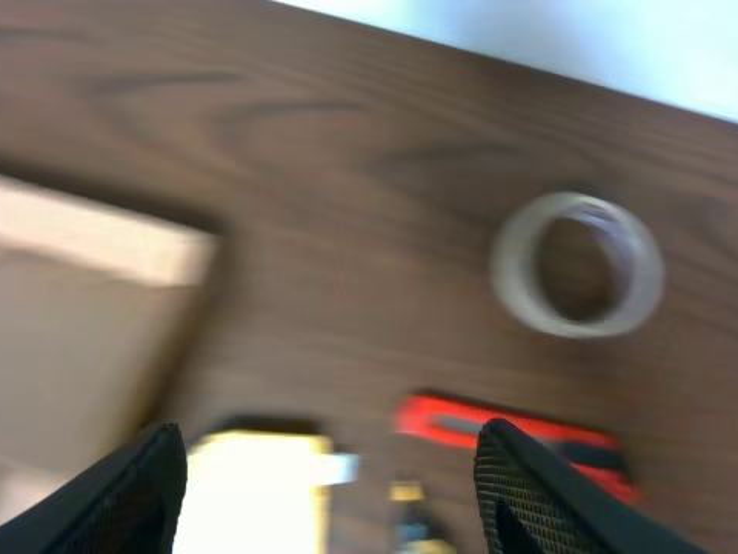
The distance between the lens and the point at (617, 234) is 338 millimeters.
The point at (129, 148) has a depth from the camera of 322 millimeters.
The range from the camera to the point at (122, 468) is 69 millimeters.
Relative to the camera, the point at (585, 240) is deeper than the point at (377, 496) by 48 millimeters.
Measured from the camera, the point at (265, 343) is 312 millimeters away.
